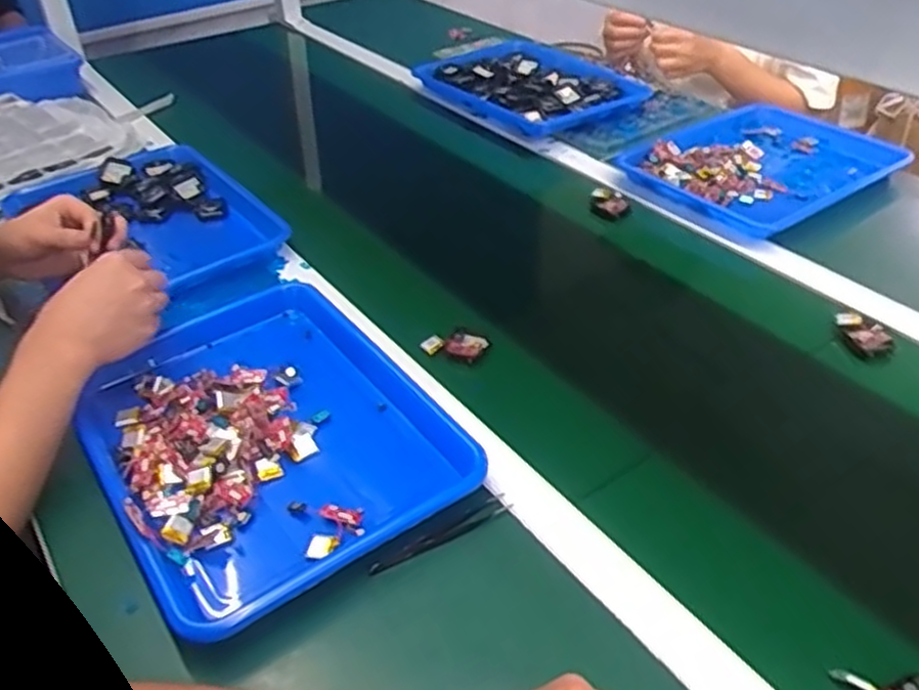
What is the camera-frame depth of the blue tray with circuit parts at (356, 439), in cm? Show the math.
Opposite edges: (169, 627), (478, 444)
Physical size across the line of sight ≈ 30.5 cm
Size in pixels = √((478 − 169)² + (627 − 444)²) = 359 px
Focal length ≈ 770 px
Distance from the camera = focal length × physical size ÷ size in pixels = 770 × 30.5 ÷ 359 = 65.4 cm
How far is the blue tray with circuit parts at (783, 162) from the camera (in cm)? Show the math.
Opposite edges: (614, 162), (912, 155)
Physical size across the line of sight ≈ 39.9 cm
Size in pixels = √((912 − 614)² + (162 − 155)²) = 298 px
Distance from the camera = focal length × physical size ÷ size in pixels = 770 × 39.9 ÷ 298 = 103.1 cm
